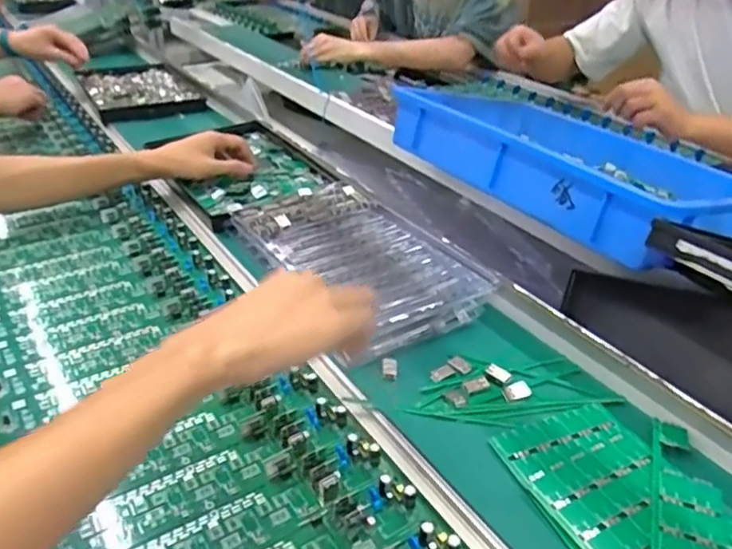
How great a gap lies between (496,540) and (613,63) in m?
1.05

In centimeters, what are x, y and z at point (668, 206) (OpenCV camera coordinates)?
(28.5, -6.4, 59.2)

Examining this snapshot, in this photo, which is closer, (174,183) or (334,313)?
(334,313)

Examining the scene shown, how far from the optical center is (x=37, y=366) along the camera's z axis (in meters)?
0.57

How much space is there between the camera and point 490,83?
1.37 m

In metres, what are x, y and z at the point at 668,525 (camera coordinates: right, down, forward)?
(0.205, 0.170, 0.426)

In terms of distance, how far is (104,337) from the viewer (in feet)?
2.02

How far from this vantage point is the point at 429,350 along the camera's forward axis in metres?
0.59

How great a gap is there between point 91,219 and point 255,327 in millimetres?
534

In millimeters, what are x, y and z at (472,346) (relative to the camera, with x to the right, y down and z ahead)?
(102, 69, 597)

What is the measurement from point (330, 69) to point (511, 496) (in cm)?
119.5

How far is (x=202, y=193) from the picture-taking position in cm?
83.7

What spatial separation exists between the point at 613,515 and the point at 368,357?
0.23m

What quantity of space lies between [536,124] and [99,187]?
64.2cm

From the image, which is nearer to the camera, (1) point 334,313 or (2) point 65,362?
(1) point 334,313

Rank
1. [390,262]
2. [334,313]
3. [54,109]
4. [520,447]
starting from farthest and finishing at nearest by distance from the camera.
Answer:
[54,109] > [390,262] > [520,447] > [334,313]

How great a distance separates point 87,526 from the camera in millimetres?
434

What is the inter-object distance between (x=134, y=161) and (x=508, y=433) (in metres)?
0.58

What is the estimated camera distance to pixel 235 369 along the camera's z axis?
0.37 metres

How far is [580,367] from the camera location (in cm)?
57.9

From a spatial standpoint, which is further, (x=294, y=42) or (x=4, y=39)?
(x=294, y=42)

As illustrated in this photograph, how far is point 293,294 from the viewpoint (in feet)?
1.32

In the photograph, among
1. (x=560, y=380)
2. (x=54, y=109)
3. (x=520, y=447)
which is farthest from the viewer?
(x=54, y=109)
